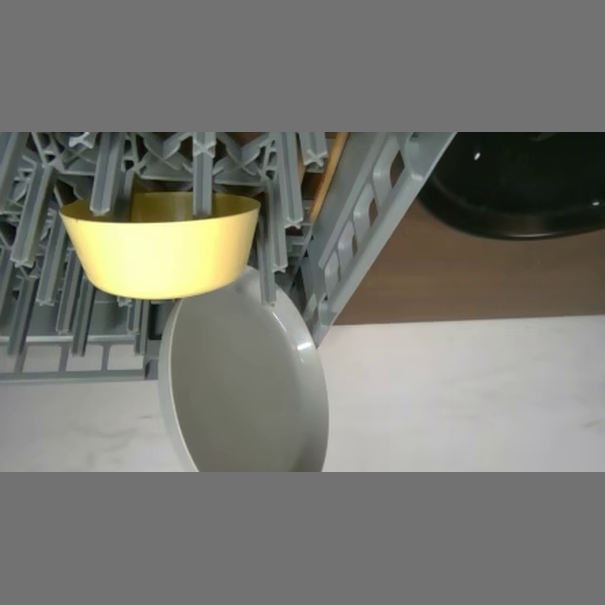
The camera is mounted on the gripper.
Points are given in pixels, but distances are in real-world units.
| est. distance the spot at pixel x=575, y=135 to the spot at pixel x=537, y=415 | 17.3 inches |
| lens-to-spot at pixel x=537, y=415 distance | 25.2 inches |
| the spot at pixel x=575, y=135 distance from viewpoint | 13.4 inches |
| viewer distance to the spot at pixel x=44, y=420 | 21.4 inches |
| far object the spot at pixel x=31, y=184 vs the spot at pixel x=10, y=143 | the spot at pixel x=31, y=184 |
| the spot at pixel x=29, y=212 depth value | 11.3 inches |
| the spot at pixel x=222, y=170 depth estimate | 12.6 inches |
